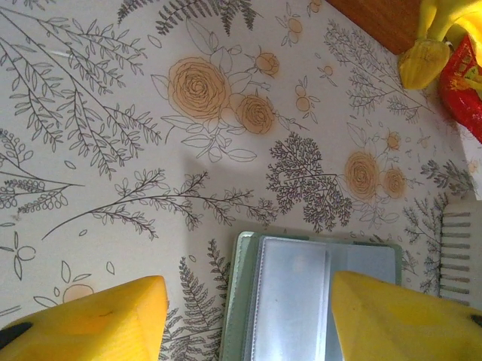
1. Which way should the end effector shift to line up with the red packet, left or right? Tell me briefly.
Going by the photo, right.
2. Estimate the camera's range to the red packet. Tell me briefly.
Close to 27.5 cm.
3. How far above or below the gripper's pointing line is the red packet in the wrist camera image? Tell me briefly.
Roughly 2.1 cm up.
